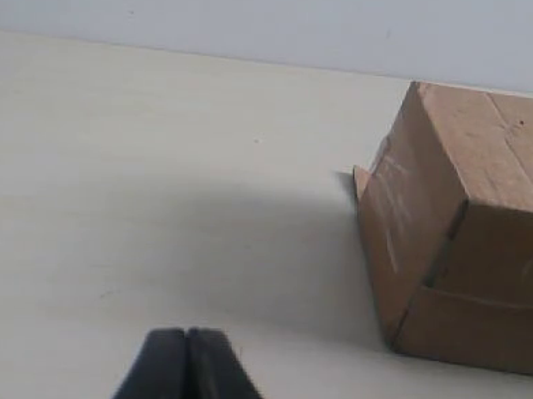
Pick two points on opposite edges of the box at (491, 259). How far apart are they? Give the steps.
True size ≈ 16.1 cm
Opposite edges: (476, 367), (516, 98)
Size in pixels = √((516 − 476)² + (367 − 98)²) = 272 px
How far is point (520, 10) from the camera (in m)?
0.65
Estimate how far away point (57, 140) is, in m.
0.51
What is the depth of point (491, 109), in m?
0.39
